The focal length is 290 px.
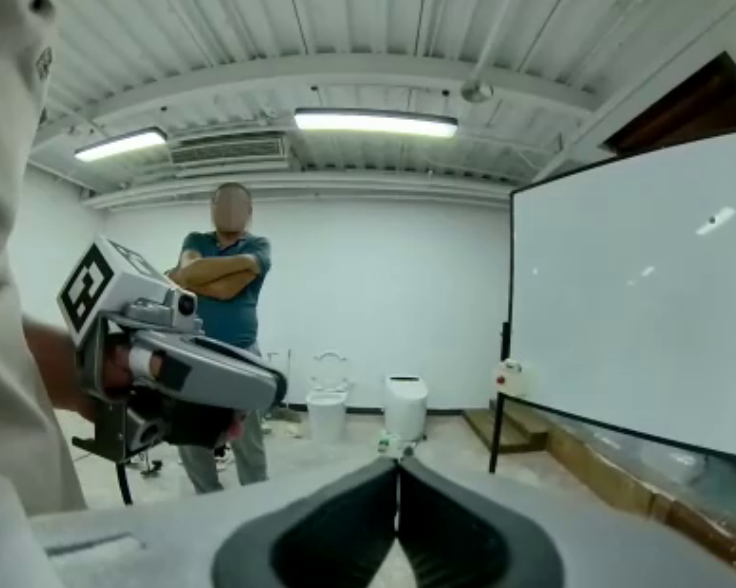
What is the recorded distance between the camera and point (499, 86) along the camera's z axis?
1.608 meters

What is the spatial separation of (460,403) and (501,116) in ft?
9.727

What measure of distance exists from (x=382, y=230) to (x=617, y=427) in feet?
9.434

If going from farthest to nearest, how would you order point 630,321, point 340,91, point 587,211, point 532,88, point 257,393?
point 340,91 → point 532,88 → point 587,211 → point 630,321 → point 257,393

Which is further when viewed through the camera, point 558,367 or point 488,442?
point 488,442

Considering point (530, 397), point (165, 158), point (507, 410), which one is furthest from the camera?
point (165, 158)

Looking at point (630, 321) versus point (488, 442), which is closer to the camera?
point (630, 321)

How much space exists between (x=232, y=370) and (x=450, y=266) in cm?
318.7

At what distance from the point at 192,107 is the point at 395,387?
3.143 metres

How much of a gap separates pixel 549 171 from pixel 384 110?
1.694 m

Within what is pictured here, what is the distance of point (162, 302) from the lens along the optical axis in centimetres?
21.5

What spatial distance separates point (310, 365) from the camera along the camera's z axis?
3.090 meters

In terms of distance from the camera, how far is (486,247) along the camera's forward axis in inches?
125.37

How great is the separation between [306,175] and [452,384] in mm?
2782

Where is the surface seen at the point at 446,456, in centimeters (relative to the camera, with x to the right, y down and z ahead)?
(63.6, 134.4, 209.3)

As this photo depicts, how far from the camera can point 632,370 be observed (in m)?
0.634

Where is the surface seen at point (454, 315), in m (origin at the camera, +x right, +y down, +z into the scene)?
(0.970, 0.240, 3.119)

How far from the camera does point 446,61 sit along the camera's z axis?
1649 mm

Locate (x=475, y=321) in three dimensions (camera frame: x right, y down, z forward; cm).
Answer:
(122.1, 30.6, 311.2)

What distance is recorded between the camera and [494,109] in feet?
6.782

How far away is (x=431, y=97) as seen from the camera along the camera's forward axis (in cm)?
206.7

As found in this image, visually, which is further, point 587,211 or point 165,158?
point 165,158

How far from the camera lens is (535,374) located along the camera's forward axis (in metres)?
0.957
